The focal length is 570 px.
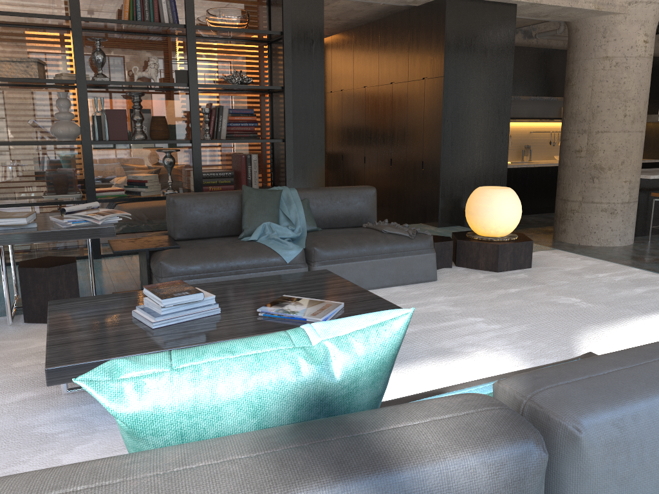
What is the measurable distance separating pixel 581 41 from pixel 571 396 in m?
7.88

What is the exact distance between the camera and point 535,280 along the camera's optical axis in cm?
433

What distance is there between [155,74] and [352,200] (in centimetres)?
240

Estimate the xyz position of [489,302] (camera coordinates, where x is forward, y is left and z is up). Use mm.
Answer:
(3790, -1062, -370)

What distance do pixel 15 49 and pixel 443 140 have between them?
4403 mm

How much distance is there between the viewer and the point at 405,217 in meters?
7.38

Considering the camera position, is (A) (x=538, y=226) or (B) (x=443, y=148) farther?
(A) (x=538, y=226)

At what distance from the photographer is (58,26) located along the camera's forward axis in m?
5.16

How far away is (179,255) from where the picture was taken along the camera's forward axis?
3.57m

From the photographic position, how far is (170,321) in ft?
7.97

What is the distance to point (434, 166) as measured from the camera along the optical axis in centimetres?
670

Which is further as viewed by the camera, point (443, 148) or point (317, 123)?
point (443, 148)

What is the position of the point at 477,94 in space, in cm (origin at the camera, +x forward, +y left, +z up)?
(663, -172, 178)

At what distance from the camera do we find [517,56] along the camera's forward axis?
10020mm

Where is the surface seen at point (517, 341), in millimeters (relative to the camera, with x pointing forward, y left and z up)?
(3086, -1014, -513)

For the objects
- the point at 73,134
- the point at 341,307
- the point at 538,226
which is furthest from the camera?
the point at 538,226

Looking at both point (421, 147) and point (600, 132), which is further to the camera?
point (600, 132)

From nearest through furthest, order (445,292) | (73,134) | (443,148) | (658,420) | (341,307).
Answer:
(658,420) < (341,307) < (445,292) < (73,134) < (443,148)

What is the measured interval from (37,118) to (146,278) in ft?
8.35

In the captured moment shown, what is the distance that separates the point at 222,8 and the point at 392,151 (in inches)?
117

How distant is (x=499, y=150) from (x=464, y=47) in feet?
4.27

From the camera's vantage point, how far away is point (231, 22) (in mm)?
5473

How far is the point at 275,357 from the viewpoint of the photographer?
919 mm
